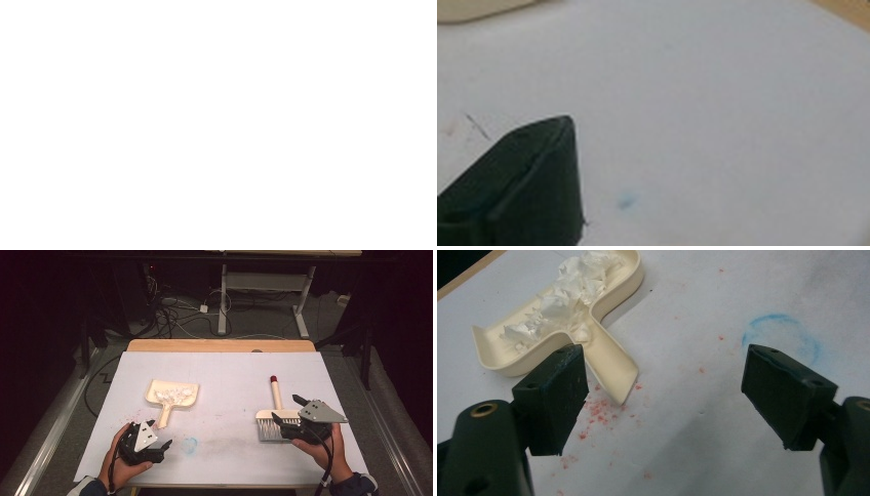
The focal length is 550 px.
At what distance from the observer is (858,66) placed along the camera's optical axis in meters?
0.38

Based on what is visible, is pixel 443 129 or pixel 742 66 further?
pixel 742 66

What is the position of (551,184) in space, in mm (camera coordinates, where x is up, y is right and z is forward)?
(-10, -15, 88)

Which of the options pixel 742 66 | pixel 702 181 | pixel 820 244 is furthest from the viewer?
pixel 742 66

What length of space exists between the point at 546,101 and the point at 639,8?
12.2 centimetres

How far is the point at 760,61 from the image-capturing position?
1.215 feet

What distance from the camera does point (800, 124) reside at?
0.33 meters

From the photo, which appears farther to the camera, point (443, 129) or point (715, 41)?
point (715, 41)

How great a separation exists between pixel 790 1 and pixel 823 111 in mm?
140

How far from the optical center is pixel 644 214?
259mm

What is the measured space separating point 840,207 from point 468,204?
0.796ft

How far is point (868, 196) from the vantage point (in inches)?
11.29

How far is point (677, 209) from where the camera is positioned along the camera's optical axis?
263mm

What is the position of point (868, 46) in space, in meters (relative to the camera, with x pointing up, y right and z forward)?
(0.060, 0.168, 0.408)

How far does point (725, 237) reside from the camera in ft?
0.84

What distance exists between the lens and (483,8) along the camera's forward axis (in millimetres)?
355

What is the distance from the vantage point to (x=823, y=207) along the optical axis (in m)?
0.28

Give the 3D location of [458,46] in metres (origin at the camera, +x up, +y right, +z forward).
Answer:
(0.044, -0.110, 0.336)

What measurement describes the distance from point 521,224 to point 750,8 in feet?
1.22

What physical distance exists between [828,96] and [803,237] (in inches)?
4.87

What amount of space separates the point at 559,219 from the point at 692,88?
0.823ft

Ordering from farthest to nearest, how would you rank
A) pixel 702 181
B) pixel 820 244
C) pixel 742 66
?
1. pixel 742 66
2. pixel 702 181
3. pixel 820 244

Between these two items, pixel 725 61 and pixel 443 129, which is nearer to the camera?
pixel 443 129
